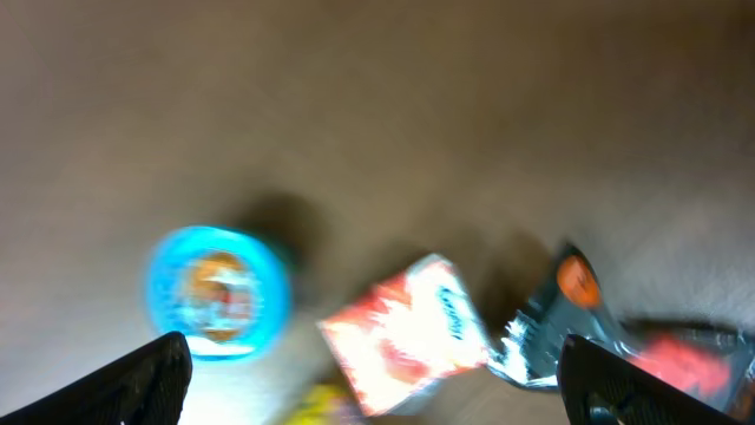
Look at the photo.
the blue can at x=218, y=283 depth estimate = 203 millimeters
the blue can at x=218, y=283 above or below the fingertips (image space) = above
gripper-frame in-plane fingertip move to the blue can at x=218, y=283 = 83 millimeters to the left, 48 millimeters down
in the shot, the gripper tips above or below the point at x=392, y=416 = above
